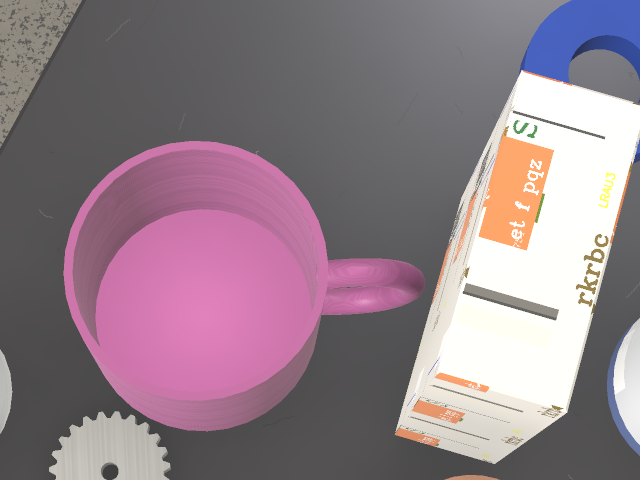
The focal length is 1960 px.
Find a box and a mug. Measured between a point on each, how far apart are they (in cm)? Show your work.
Box: pixel (522, 271), depth: about 58.4 cm
Mug: pixel (210, 283), depth: about 75.9 cm
Offset in the image plane: about 10.3 cm
Depth offset = 75.9 - 58.4 = 17.5 cm
Distance = sqrt(offset in the image plane^2 + depth offset^2) = sqrt(10.3^2 + 17.5^2) = 20.3 cm
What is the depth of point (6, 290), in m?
0.760
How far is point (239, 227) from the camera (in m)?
0.764
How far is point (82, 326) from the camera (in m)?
0.657
